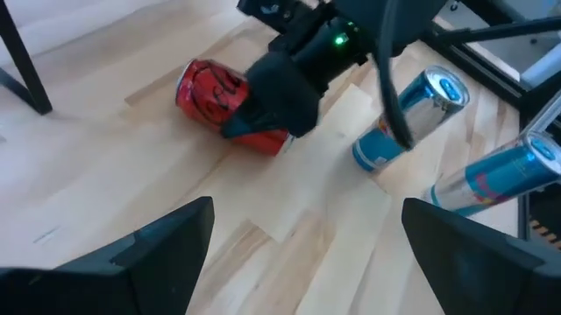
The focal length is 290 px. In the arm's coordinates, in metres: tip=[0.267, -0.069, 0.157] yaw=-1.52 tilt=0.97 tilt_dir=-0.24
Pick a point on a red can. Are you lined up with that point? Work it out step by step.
Red can: pixel (213, 87)
Spot straight below the gripper: (219, 280)
Offset right in the picture ≈ -0.037 m
Offset up in the picture ≈ 0.168 m
Picture right, in the arm's axes = (cos(yaw), sin(yaw)) = (cos(-1.52), sin(-1.52)) = (0.051, -0.999)
Picture up, in the arm's axes = (-sin(yaw), cos(yaw)) = (0.999, 0.051)
Move = offset right * picture right + offset up * picture up = -0.037 * (0.051, -0.999) + 0.168 * (0.999, 0.051) = (0.166, 0.046) m
Target = tip + move = (0.267, -0.069) + (0.166, 0.046) = (0.433, -0.023) m
Length of the move = sqrt(0.166^2 + 0.046^2) = 0.172 m
Lined up (within 0.02 m)? 0.172 >= 0.02, so no
